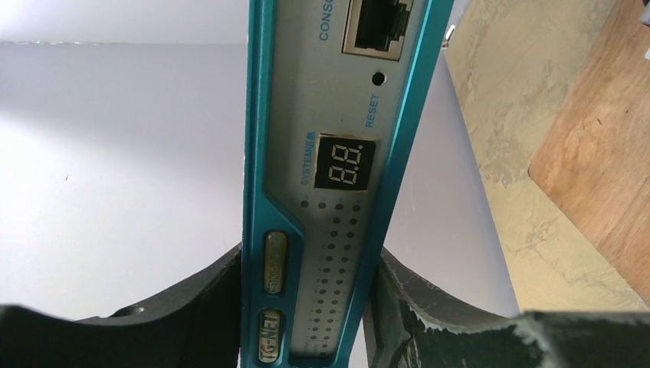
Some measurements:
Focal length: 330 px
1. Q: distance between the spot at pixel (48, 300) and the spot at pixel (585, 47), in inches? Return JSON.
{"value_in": 28.9}
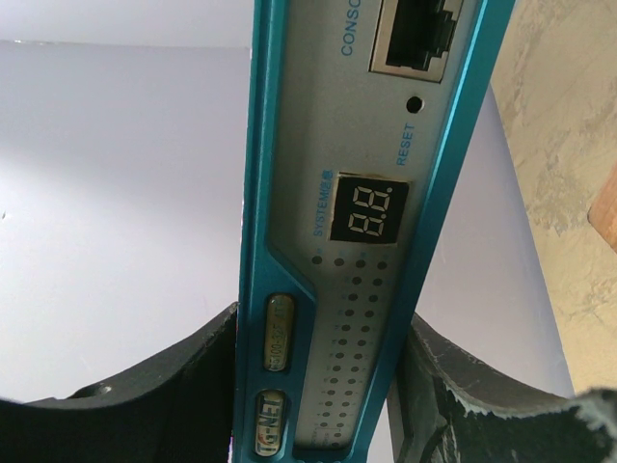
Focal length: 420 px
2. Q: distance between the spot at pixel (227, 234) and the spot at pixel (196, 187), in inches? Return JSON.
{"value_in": 3.2}
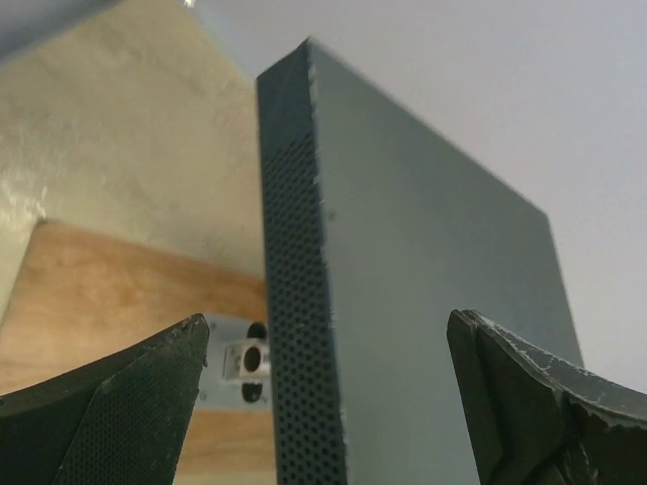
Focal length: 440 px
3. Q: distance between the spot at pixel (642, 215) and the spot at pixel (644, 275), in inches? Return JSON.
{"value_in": 4.8}
